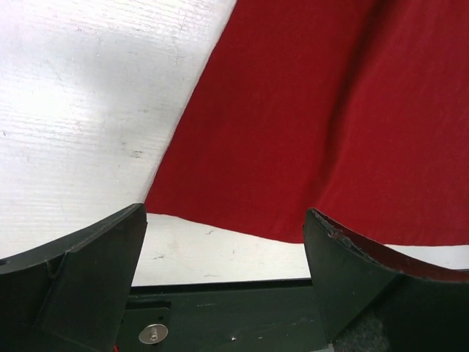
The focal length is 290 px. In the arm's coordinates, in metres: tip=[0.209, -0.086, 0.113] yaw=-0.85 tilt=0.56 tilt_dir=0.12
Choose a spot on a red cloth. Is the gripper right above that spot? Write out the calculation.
Red cloth: pixel (327, 105)
Spot straight below the gripper: (187, 152)
Offset right in the picture ≈ 0.127 m
Offset up in the picture ≈ 0.031 m
Picture right, in the arm's axes = (cos(yaw), sin(yaw)) = (cos(-0.85), sin(-0.85)) = (0.660, -0.751)
Picture up, in the arm's axes = (-sin(yaw), cos(yaw)) = (0.751, 0.660)
Move = offset right * picture right + offset up * picture up = 0.127 * (0.660, -0.751) + 0.031 * (0.751, 0.660) = (0.107, -0.075) m
Goal = tip + move = (0.209, -0.086) + (0.107, -0.075) = (0.316, -0.161) m
Length of the move = sqrt(0.107^2 + (-0.075)^2) = 0.131 m
Lined up (within 0.02 m)? 0.131 >= 0.02, so no
